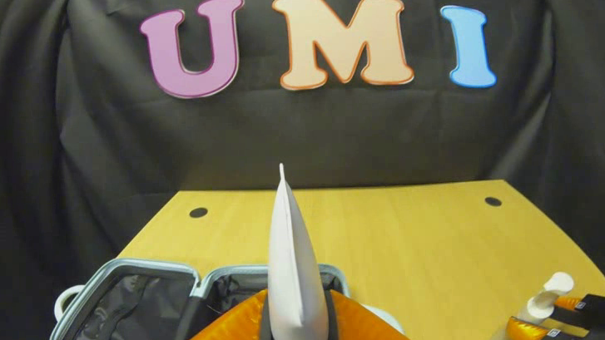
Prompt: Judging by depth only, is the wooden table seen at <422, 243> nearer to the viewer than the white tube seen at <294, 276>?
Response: No.

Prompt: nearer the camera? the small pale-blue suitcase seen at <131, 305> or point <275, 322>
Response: Point <275, 322> is closer to the camera.

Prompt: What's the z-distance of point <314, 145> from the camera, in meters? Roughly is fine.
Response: Roughly 0.72 m.

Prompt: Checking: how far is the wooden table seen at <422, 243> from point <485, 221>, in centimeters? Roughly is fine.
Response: Estimated: 21 cm.

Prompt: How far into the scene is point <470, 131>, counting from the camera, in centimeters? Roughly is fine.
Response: Roughly 67 cm.

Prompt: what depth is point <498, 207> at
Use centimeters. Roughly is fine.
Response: The depth is 58 cm.

